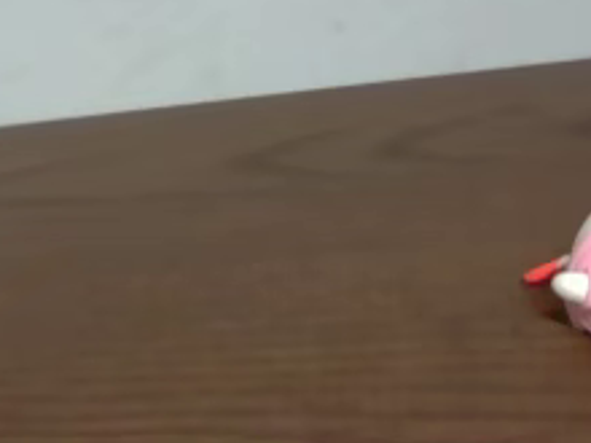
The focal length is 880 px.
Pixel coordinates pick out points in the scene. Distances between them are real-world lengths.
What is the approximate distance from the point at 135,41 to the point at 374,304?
29.2 centimetres

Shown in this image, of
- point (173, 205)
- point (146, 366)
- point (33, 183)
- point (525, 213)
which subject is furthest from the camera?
point (33, 183)

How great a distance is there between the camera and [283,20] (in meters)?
0.589

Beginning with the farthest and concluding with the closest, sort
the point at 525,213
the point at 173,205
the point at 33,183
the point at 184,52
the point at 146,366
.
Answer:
the point at 184,52, the point at 33,183, the point at 173,205, the point at 525,213, the point at 146,366

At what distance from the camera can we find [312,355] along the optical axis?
1.239 ft

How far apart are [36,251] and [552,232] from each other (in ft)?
0.899

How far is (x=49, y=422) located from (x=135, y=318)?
0.072 m

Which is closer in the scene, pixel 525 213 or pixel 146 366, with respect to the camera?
pixel 146 366

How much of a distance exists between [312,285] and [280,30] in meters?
0.235

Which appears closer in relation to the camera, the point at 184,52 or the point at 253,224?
the point at 253,224

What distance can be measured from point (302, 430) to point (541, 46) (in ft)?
1.206

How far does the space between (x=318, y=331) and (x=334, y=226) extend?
8.6 centimetres

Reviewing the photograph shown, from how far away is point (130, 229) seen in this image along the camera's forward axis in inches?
19.19

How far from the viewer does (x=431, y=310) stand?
39.6cm

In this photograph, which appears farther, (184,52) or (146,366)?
(184,52)

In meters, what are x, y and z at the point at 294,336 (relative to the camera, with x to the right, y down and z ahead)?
(-0.001, 0.052, 0.390)

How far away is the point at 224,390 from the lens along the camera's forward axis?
0.365 meters

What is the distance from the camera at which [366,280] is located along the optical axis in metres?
0.420

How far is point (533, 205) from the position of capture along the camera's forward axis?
0.459m

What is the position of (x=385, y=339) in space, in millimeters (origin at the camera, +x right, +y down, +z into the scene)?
(38, 52, 382)

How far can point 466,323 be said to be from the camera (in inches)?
15.14

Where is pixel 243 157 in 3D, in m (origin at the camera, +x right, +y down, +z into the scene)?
(-0.033, -0.040, 0.546)

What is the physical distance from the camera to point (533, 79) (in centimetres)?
59.3
